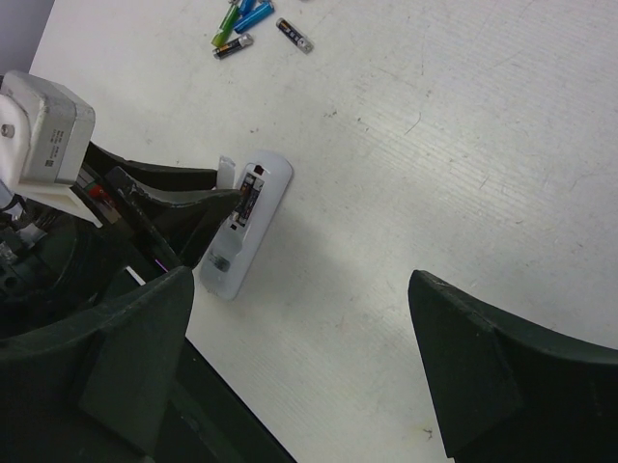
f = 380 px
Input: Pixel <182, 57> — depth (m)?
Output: 0.406 m
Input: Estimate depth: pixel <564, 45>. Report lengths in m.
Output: 0.246 m
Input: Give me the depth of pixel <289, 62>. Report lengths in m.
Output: 0.343 m
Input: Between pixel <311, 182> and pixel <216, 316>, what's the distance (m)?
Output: 0.163 m
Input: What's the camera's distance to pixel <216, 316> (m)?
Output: 0.373 m
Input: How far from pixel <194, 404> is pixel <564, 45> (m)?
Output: 0.431 m
